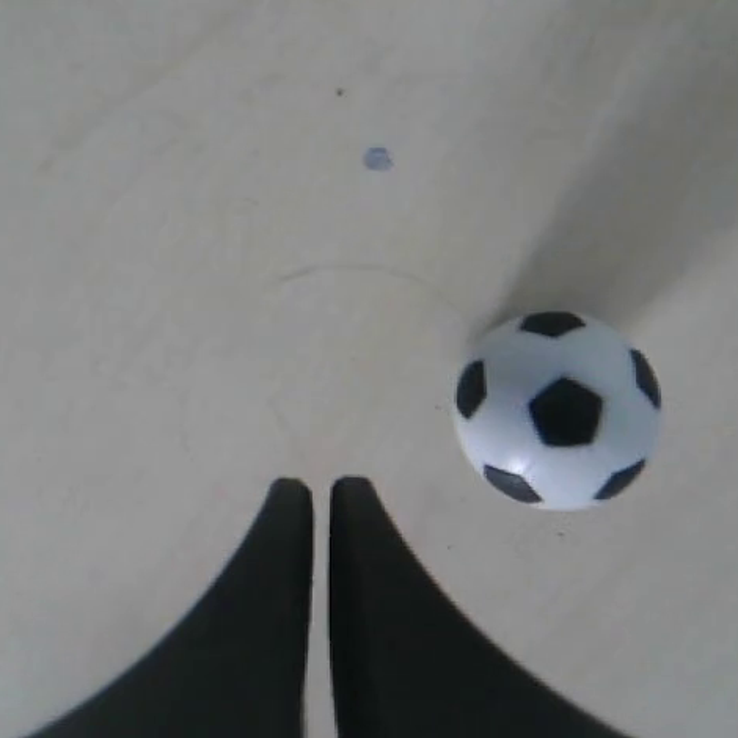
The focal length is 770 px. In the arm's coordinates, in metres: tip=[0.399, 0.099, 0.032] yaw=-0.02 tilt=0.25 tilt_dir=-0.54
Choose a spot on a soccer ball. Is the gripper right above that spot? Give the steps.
Soccer ball: at (558, 410)
Spot straight below the gripper: (290, 414)
Error right in the image ≈ 0.038 m
Error up in the image ≈ 0.016 m
Image right, in the arm's axes = (cos(yaw), sin(yaw)) = (cos(-0.02), sin(-0.02)) = (1.000, -0.020)
Image up, in the arm's axes = (-sin(yaw), cos(yaw)) = (0.020, 1.000)
Move = error right · image right + error up · image up = 0.038 · (1.000, -0.020) + 0.016 · (0.020, 1.000) = (0.038, 0.015) m
Target = tip + move = (0.399, 0.099) + (0.038, 0.015) = (0.437, 0.114) m
Length of the move = √(0.038² + 0.015²) = 0.041 m
Lined up (within 0.02 m)? 0.041 ≥ 0.02, so no
